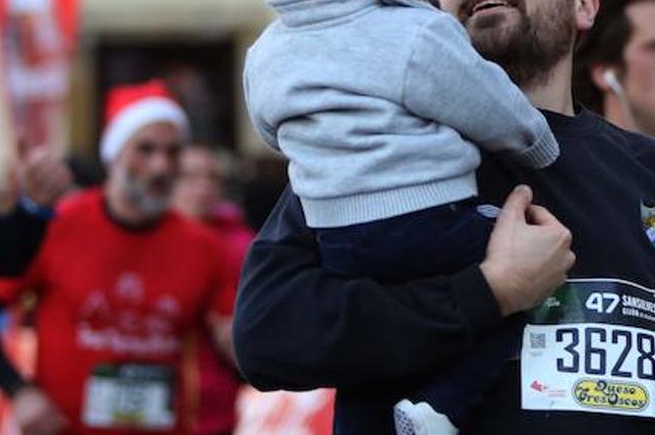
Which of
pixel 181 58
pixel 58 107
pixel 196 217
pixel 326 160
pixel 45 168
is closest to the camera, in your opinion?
pixel 326 160

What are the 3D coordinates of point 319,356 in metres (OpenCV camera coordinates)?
(-0.01, 0.21, 7.65)

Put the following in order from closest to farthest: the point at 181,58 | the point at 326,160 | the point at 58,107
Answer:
1. the point at 326,160
2. the point at 58,107
3. the point at 181,58

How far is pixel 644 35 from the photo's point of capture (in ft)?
42.3

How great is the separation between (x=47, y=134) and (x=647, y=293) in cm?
1550

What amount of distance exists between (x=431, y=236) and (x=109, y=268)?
27.6 ft

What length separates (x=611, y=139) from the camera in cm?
837

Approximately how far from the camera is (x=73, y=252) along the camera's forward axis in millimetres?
16102

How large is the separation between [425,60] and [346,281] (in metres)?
0.37

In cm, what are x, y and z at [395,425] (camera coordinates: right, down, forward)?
(10, 31, 775)

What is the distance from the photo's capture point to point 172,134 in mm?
16751

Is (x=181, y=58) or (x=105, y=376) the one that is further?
(x=181, y=58)

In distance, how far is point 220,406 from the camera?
18374 millimetres

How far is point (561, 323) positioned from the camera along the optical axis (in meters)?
7.92

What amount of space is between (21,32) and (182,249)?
289 inches

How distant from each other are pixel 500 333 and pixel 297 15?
58 centimetres

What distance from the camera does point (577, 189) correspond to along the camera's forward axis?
26.7 feet

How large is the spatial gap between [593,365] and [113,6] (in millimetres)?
51188

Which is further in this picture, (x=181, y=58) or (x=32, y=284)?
(x=181, y=58)

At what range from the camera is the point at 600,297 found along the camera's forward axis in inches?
312

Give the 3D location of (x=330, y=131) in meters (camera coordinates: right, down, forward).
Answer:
(0.00, -0.13, 7.65)

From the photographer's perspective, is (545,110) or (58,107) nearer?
(545,110)

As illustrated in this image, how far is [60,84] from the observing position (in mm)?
23661
